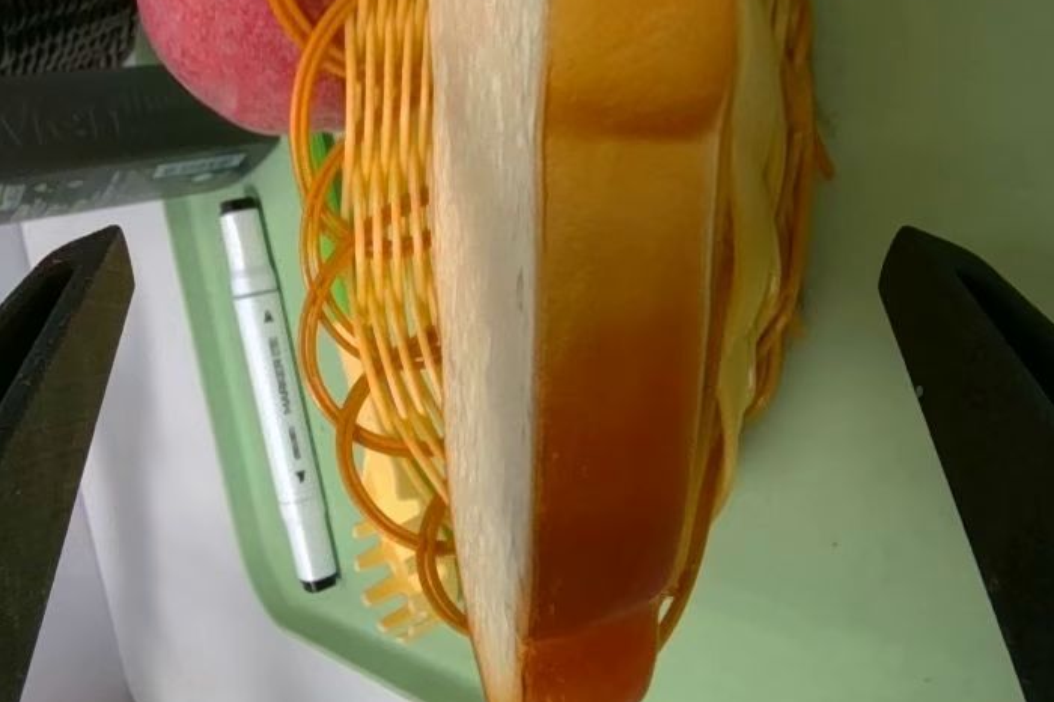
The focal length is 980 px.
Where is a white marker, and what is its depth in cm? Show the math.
Position in the image: (244, 238)
Edges: (235, 200), (321, 589)
Apparent size = sqrt((321 - 235)**2 + (589 - 200)**2) = 398 px
Real size ~ 15.0 cm
Distance = focal length * real size / apparent size = 980 * 15.0 / 398 = 36.9 cm
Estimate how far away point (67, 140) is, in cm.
30.5
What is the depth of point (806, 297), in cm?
17.6
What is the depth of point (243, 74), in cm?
21.7
